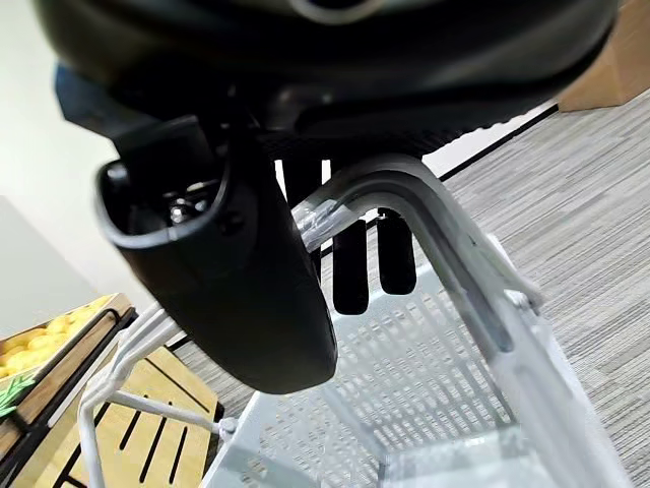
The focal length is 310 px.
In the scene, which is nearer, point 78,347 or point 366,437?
point 366,437

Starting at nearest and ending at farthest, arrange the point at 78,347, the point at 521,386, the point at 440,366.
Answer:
1. the point at 521,386
2. the point at 440,366
3. the point at 78,347

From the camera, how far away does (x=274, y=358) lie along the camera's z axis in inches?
2.72

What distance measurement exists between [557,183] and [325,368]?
1680 mm

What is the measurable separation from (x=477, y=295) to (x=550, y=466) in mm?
40

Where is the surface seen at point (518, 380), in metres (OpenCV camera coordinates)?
(0.043, 0.028, 0.067)

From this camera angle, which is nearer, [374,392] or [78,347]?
[374,392]

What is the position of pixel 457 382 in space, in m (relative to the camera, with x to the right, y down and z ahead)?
(0.140, 0.135, 0.322)

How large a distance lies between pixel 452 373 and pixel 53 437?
0.79 meters

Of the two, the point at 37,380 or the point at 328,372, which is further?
the point at 37,380

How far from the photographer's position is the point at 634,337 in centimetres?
69.0

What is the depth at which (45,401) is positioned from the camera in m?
0.62

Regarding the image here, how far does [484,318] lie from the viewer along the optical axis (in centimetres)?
7.0

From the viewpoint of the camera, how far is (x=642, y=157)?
1.17 metres

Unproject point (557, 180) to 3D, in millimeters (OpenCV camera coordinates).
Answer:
(1050, -334, 1381)

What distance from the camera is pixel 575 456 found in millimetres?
65

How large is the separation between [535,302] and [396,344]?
265 millimetres

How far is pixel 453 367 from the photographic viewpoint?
320mm

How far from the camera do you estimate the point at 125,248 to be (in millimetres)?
51

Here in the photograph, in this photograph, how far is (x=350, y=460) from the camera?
341mm

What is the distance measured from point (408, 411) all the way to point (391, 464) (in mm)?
79

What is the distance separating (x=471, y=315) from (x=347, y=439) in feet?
1.09

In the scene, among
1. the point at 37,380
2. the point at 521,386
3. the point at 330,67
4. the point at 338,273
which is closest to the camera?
the point at 330,67
